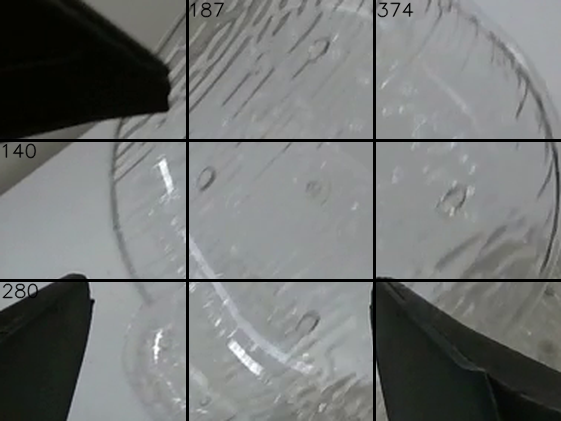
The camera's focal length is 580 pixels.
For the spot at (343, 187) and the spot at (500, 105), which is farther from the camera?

the spot at (343, 187)

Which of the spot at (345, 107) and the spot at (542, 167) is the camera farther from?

the spot at (345, 107)

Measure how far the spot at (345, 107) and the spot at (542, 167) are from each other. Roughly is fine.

6 cm

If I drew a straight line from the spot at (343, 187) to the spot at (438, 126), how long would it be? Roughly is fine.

3 cm

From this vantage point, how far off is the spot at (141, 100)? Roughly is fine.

21 cm

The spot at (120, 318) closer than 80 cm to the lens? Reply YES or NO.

YES

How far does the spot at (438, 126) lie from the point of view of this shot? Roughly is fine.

16 cm

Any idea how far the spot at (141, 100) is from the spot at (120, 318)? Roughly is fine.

37 cm

